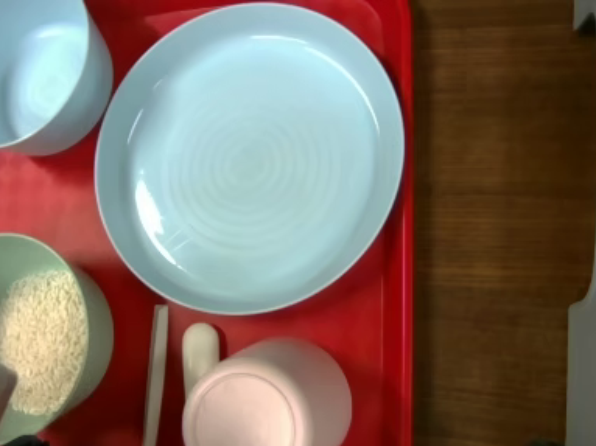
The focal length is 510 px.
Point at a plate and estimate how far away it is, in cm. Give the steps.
Location: (249, 157)
Opposite edges: (135, 273), (363, 46)
Apparent size = sqrt((363 - 135)^2 + (273 - 46)^2) = 322 px
True size ≈ 18.7 cm
Distance from the camera = focal length * true size / apparent size = 510 * 18.7 / 322 = 29.6 cm
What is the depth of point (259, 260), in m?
0.301
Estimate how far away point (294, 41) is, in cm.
30.7
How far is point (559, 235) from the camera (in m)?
0.271
